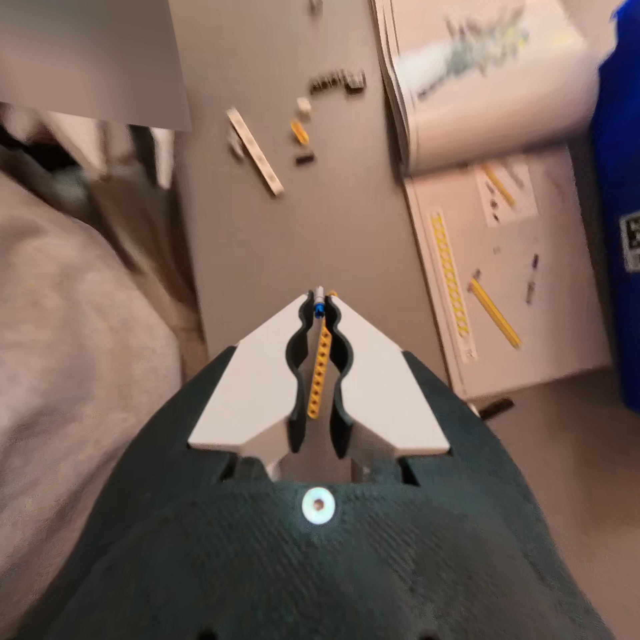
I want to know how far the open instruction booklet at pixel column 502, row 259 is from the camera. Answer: Around 8.4 inches.
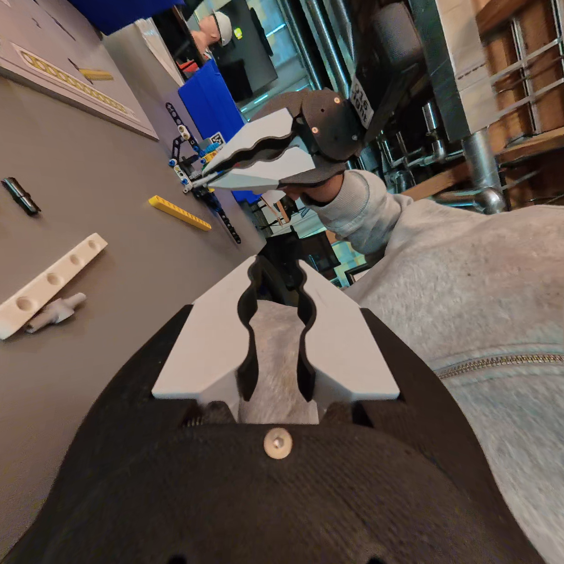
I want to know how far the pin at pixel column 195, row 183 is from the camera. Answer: Around 8.5 inches.
